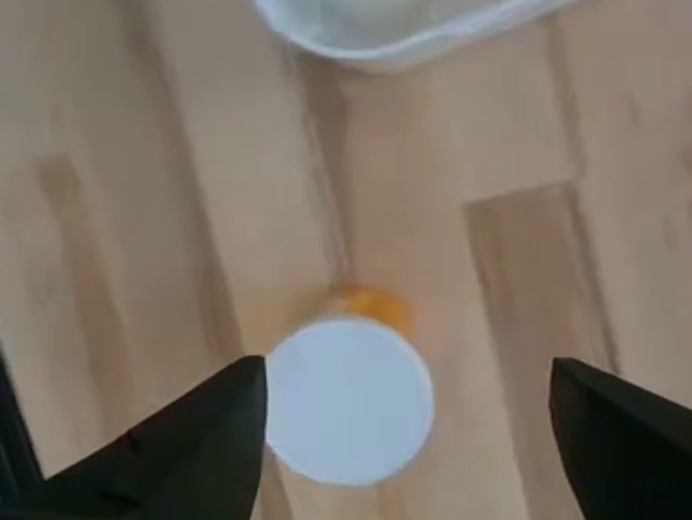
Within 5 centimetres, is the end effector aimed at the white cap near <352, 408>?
yes
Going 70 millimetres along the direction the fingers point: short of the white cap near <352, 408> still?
no
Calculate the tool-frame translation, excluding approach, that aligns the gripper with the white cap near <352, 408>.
left 1.2 centimetres, then down 2.6 centimetres
